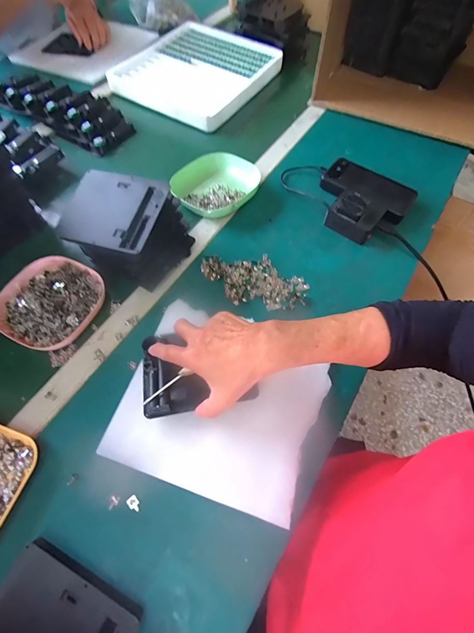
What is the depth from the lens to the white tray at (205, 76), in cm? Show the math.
Edges: (106, 79), (282, 52)
True span parallel to the image plane ≈ 41.6 cm
Span in the image = sqrt((282 - 106)^2 + (79 - 52)^2) = 178 px
Focal length ≈ 320 px
Distance = focal length * true span / span in the image = 320 * 41.6 / 178 = 74.8 cm
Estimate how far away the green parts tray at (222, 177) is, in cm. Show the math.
Edges: (169, 184), (260, 184)
True span parallel to the image plane ≈ 15.9 cm
Span in the image = 260 - 169 = 91 px
Distance = focal length * true span / span in the image = 320 * 15.9 / 91 = 55.9 cm
